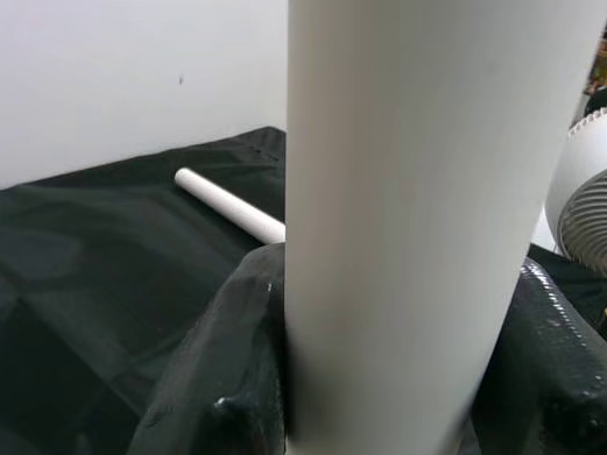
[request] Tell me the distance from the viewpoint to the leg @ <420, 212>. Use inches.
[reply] It's roughly 2.1 in from the lens.
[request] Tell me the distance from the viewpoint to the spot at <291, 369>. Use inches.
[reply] It's roughly 2.7 in from the lens.
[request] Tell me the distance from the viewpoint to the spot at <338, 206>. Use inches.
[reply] It's roughly 2.2 in from the lens.
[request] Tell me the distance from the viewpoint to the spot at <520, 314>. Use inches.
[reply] It's roughly 2.5 in from the lens.
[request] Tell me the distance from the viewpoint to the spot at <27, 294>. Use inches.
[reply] It's roughly 15.7 in from the lens.
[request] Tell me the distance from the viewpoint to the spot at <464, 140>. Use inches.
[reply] It's roughly 2.0 in from the lens.
